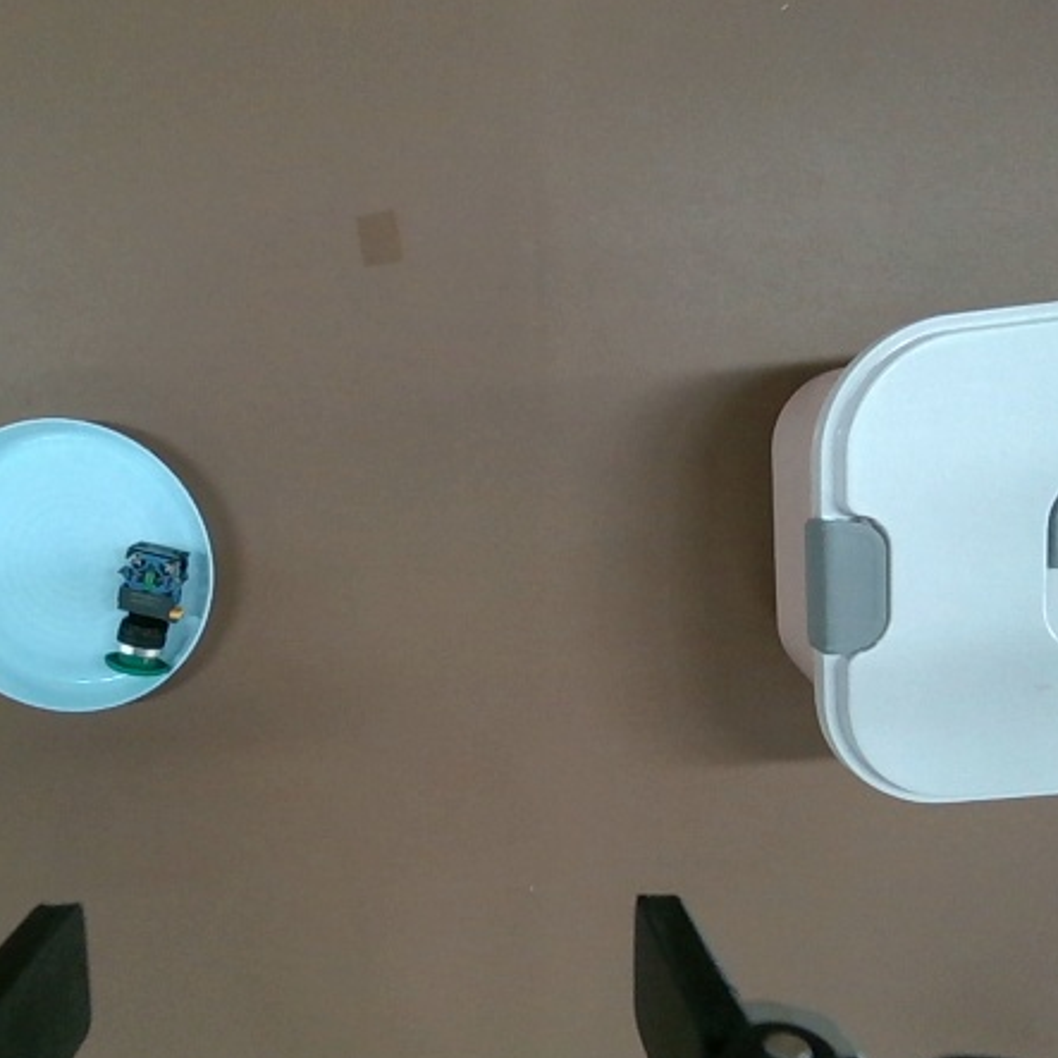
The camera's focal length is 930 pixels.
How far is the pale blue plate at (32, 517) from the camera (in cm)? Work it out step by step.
Actual size ≈ 18.2 cm
Edges: (64, 421), (64, 710)
Size in pixels = 710 - 421 = 289 px
Depth = focal length · actual size / size in pixels = 930 · 18.2 / 289 = 58.6 cm
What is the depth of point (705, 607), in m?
0.587
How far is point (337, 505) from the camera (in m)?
0.576
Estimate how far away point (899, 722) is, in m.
0.440
